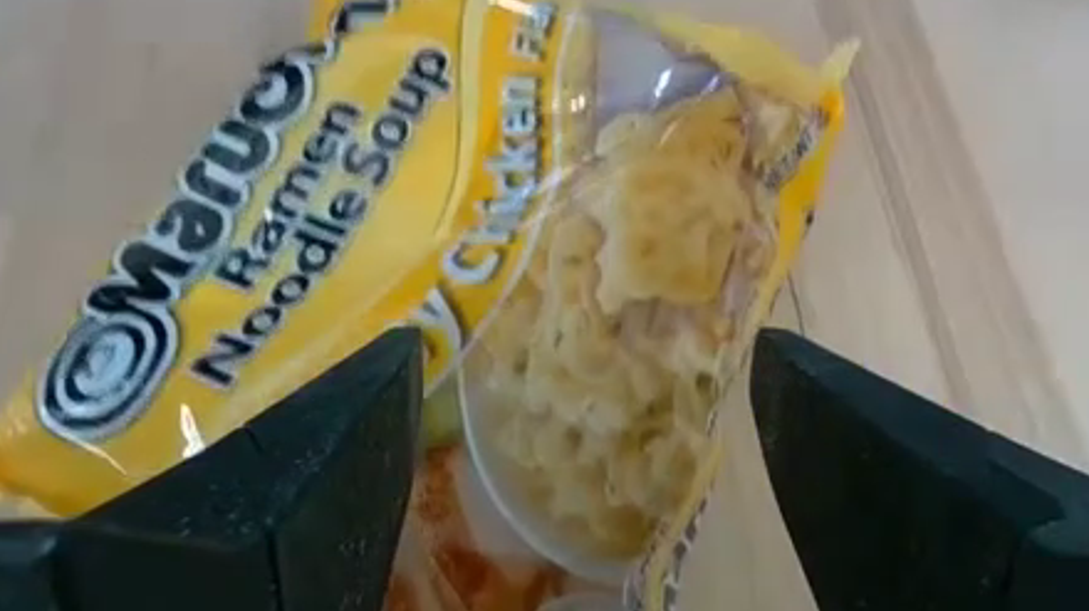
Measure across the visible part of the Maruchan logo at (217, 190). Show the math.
Physical size ≈ 7.8 cm
Edge pixels: (65, 437), (307, 45)
Size in pixels = sqrt((307 - 65)^2 + (437 - 45)^2) = 461 px
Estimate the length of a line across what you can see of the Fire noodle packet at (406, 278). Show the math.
Physical size ≈ 9.7 cm
Edge pixels: (171, 200), (727, 385)
Size in pixels = sqrt((727 - 171)^2 + (385 - 200)^2) = 586 px
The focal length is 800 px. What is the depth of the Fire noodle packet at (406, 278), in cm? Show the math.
Depth = focal length * physical size / size in pixels = 800 * 9.7 / 586 = 13.2 cm
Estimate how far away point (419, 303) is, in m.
0.13
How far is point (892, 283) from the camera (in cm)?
17.1
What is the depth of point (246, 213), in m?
0.13
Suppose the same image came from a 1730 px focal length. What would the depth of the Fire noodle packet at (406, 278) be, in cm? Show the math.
Depth = focal length * physical size / size in pixels = 1730 * 9.7 / 586 = 28.6 cm
